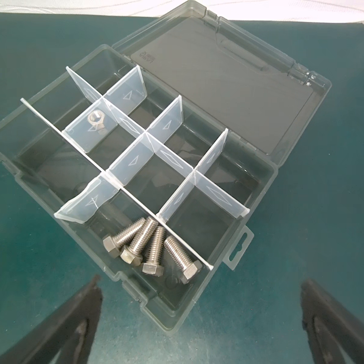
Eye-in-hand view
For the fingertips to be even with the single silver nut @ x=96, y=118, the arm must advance 0.21 m.
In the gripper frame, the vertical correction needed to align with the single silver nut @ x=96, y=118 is 0.03 m up.
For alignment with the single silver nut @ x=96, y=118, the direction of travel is left.
